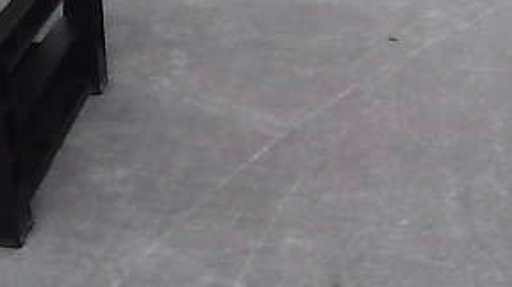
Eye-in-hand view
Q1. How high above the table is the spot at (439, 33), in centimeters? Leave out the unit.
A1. 0.0

